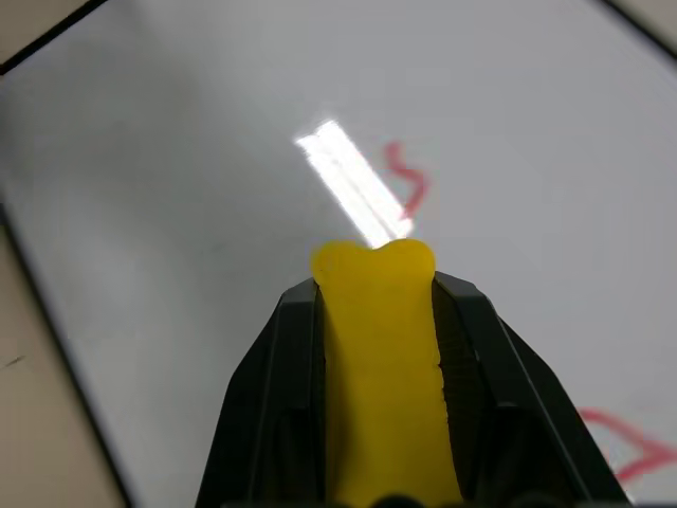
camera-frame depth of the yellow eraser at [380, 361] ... 8 cm
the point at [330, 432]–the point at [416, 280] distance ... 4 cm
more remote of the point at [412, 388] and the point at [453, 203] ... the point at [453, 203]
